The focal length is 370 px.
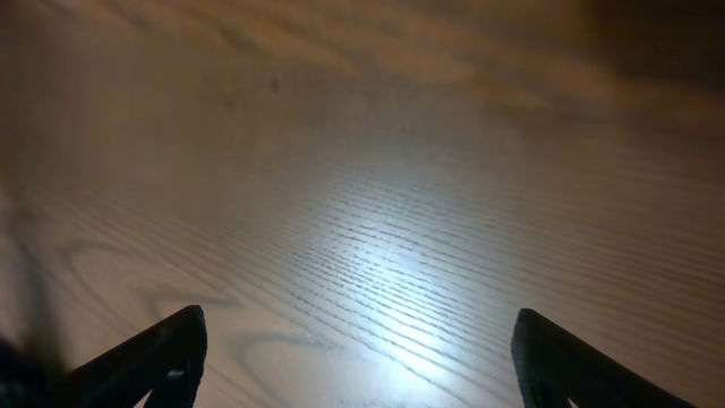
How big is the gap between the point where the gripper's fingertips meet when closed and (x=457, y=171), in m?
0.13

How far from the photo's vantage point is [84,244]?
1.114ft

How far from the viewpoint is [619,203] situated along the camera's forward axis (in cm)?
17.3

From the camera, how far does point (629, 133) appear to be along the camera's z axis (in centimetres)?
16.6

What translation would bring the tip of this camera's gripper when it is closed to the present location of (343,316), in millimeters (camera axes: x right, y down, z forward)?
(-10, 42, 151)

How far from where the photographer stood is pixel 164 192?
11.29 inches

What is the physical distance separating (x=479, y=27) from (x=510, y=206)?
0.09 metres

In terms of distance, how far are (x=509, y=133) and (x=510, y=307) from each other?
0.312 ft

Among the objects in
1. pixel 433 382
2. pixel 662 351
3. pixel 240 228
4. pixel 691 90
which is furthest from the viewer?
pixel 240 228

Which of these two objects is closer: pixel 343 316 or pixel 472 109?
pixel 472 109

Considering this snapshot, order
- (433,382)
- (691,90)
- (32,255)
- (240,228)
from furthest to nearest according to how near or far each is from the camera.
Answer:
(32,255)
(240,228)
(433,382)
(691,90)

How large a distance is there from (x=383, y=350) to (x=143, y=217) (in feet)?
0.72

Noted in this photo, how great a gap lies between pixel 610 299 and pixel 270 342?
22.1 centimetres

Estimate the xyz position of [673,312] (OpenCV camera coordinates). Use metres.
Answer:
(0.150, 0.052, 0.173)

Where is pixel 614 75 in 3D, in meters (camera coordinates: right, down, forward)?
(0.115, -0.057, 0.164)

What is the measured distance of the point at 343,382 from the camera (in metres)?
0.26

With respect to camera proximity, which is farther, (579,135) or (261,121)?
(261,121)

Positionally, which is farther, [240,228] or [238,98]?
[240,228]

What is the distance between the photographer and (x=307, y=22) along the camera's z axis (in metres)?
0.21

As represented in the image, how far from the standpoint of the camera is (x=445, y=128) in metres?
0.20

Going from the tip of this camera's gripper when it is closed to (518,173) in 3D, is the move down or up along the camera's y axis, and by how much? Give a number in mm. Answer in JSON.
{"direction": "up", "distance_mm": 49}

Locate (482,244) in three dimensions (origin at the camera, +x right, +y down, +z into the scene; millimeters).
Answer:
(67, 23, 202)

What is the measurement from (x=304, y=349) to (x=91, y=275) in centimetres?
23.2

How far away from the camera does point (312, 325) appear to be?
257mm

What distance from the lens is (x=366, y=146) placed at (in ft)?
0.71

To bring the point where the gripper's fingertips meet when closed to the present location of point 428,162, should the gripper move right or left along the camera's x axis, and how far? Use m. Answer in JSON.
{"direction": "right", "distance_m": 0.039}
